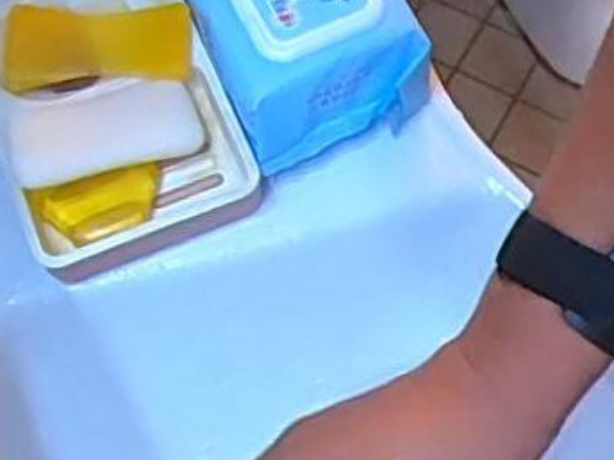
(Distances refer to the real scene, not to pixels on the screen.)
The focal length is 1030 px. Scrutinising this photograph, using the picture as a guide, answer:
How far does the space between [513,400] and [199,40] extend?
31.4 centimetres

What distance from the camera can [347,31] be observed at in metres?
0.549

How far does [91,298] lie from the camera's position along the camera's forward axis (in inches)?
22.85

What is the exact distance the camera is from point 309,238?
594 mm

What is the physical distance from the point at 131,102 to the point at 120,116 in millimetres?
11

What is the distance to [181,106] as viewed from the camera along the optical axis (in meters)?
0.583

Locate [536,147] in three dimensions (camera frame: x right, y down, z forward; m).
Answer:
(0.347, -0.125, 1.537)

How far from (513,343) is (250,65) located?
10.11 inches

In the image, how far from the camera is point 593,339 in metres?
0.353

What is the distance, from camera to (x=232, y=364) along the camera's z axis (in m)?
0.624

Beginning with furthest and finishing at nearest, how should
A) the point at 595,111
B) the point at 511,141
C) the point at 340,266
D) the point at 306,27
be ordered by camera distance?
1. the point at 511,141
2. the point at 340,266
3. the point at 306,27
4. the point at 595,111

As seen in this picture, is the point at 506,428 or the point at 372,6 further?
the point at 372,6

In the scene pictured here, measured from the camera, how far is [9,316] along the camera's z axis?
574 millimetres

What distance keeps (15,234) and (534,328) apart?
32.3cm

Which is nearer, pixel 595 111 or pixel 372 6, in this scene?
pixel 595 111

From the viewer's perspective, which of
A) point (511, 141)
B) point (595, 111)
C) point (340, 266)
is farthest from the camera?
point (511, 141)

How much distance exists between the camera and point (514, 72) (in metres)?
1.595

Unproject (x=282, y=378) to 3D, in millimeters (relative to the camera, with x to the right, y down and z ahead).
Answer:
(-15, 92, 640)

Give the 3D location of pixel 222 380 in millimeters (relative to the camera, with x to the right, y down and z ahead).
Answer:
(-51, 91, 627)

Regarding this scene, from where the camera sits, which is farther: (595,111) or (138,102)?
(138,102)

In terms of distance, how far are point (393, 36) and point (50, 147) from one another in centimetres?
19.6

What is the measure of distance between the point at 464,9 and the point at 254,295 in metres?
1.111

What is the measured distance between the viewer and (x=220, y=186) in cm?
58.9
